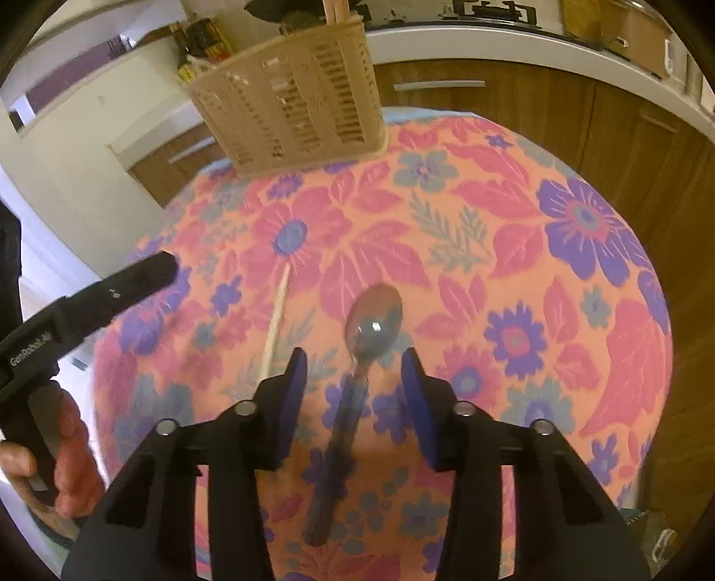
**need distance the spoon at <358, 353> to point <258, 137>
Use centimeters.**
About 23.8 centimetres.

**need distance point <159, 402> to point <426, 176>
Use centimeters.**
About 30.1 centimetres.

**need distance point <186, 397> to point <250, 86>
Use centimeters.**
About 27.0 centimetres.

**need distance point <407, 467> to point <528, 184>
Use centimeters.**
About 23.5 centimetres.

**Work out how far the spoon at <358, 353> is from the camera's viewpoint. Use centimeters.**
15.8 centimetres.

**From where this photo was taken, how far away is point <159, 402>, in centimeters?**
Looks like 17.0 centimetres.

**Tell me the distance from the viewpoint to point <407, 467>. Use centimeters.**
The depth is 12.0 centimetres.

